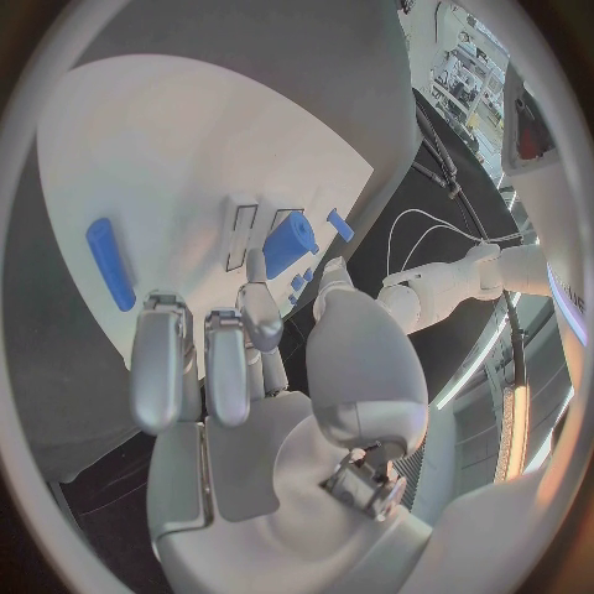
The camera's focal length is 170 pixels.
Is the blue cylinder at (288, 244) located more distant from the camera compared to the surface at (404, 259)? no
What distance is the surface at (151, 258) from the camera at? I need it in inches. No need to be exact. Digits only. 3
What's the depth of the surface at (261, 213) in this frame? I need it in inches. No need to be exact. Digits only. 5
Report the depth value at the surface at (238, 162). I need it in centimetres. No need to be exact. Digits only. 9
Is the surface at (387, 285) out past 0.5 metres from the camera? no
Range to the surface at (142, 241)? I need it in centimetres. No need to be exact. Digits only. 8
